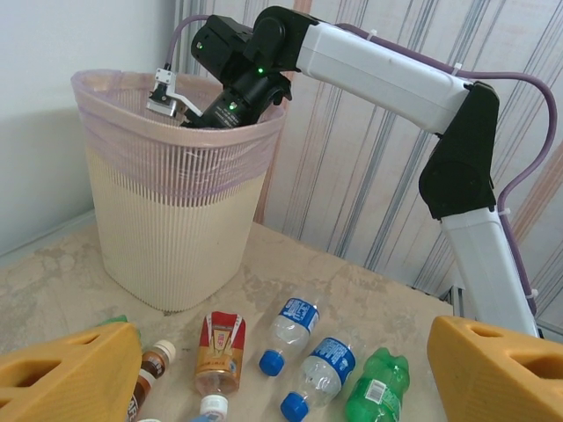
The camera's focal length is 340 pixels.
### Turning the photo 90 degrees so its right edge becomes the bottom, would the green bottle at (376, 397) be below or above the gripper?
Below

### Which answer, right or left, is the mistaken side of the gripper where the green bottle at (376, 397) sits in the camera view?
Left

